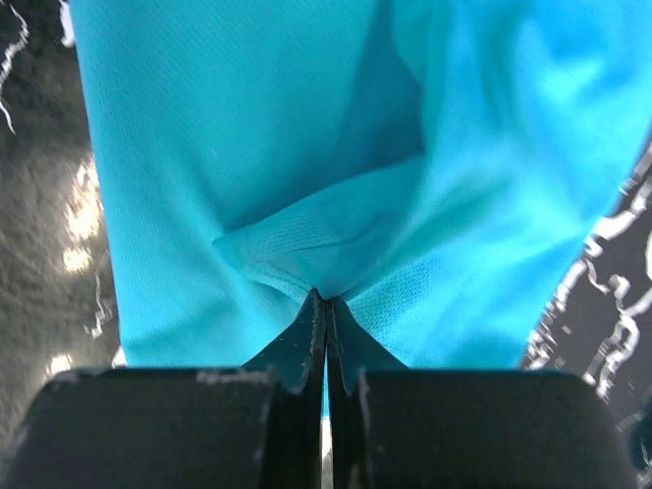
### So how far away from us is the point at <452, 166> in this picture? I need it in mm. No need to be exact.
137 mm.

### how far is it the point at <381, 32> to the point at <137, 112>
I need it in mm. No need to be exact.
83 mm.

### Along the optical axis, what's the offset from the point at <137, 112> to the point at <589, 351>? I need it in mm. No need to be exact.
87 mm.

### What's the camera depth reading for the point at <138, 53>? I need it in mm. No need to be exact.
117 mm.

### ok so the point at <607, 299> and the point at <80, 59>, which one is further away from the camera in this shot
The point at <607, 299>.

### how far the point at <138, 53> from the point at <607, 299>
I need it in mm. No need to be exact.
228 mm.

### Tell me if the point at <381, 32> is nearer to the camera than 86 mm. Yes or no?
No.

